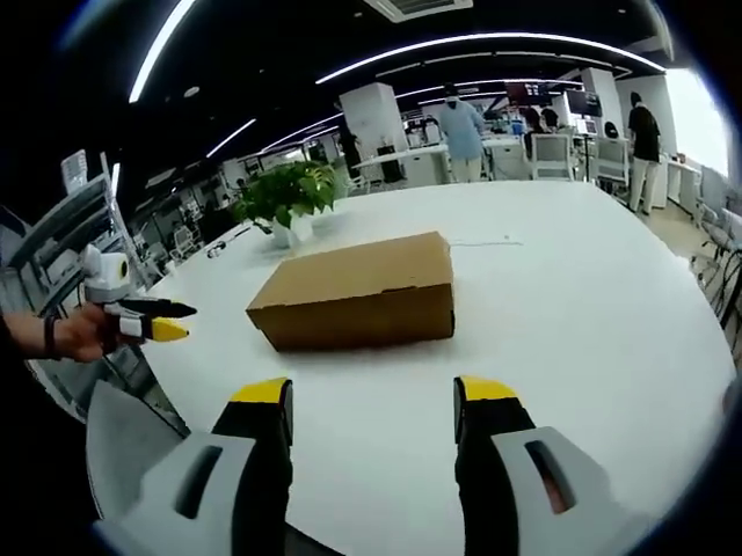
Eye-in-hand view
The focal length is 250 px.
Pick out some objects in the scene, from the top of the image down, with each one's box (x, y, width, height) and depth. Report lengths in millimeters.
computer monitor: [505, 82, 47, 25], 1859 mm
gray office chair: [530, 134, 44, 47], 1762 mm
white desk: [356, 144, 94, 44], 2978 mm
green potted plant: [233, 162, 102, 82], 691 mm
gray office chair: [170, 226, 29, 36], 4180 mm
brown cardboard box: [247, 233, 207, 118], 280 mm

